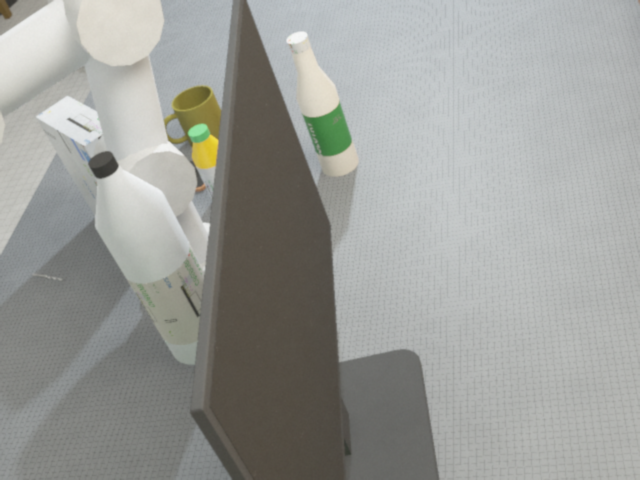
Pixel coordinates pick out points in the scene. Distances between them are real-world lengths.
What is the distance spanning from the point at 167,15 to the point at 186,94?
0.547m

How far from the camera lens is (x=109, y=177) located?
973mm

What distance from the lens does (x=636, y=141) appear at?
47.71 inches

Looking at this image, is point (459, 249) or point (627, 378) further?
point (459, 249)

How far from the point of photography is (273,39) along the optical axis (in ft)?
5.756

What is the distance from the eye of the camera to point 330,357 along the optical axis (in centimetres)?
91.1

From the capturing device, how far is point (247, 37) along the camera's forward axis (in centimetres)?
88.1

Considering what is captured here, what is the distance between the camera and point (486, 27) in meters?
1.551

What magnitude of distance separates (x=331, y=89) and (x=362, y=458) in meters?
0.562

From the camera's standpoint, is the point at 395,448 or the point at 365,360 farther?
the point at 365,360

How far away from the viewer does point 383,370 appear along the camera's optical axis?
40.44 inches

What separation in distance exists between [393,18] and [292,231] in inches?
36.30

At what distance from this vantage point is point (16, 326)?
130.7 centimetres

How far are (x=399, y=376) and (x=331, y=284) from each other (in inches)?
5.27

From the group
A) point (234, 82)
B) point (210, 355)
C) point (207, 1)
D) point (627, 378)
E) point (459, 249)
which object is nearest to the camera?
point (210, 355)

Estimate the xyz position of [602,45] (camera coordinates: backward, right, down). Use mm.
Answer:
(-1407, 458, -316)

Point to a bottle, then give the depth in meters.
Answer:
(150, 253), 1.013 meters

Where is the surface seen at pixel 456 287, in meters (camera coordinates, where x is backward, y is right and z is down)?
(-1.106, 0.174, 0.061)
